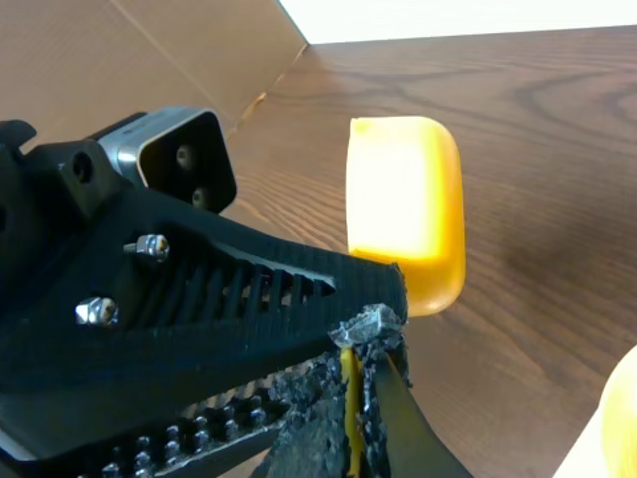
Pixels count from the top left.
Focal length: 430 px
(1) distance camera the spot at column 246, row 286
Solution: Approx. 0.102 meters
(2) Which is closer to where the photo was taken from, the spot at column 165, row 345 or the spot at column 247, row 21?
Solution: The spot at column 165, row 345
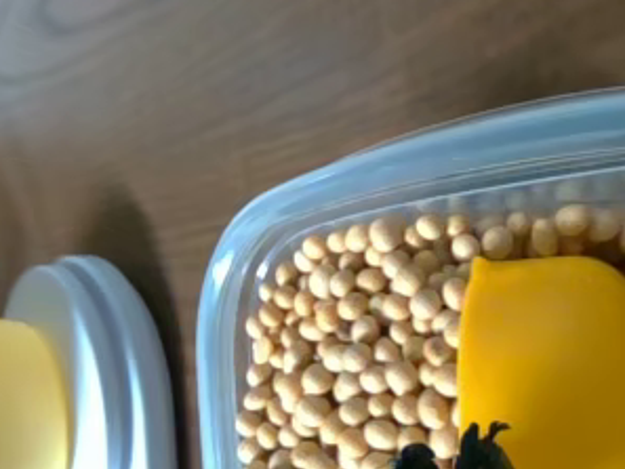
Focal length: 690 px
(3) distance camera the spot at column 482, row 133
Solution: Approx. 0.117 meters
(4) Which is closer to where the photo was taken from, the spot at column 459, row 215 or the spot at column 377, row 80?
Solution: The spot at column 459, row 215
